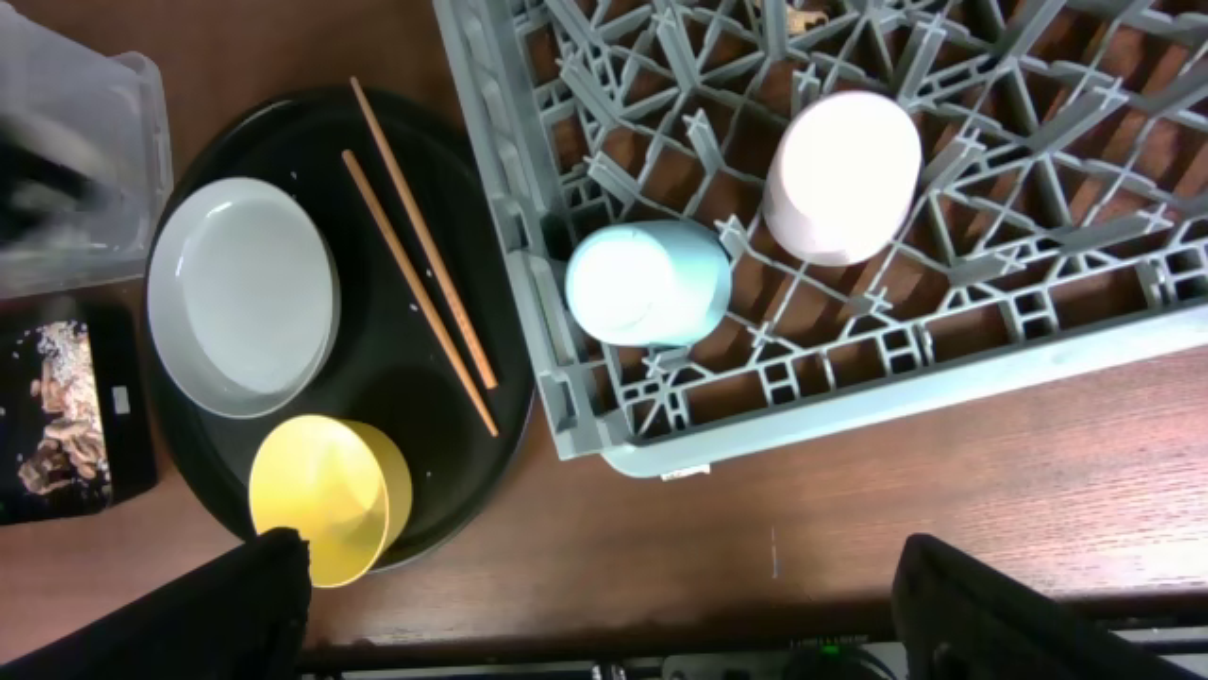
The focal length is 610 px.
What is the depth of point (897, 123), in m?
0.25
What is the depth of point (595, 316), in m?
0.30
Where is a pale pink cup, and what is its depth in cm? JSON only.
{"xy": [844, 174], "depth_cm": 26.0}
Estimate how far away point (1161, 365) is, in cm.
31.7
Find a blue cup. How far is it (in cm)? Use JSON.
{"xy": [648, 284], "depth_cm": 28.8}
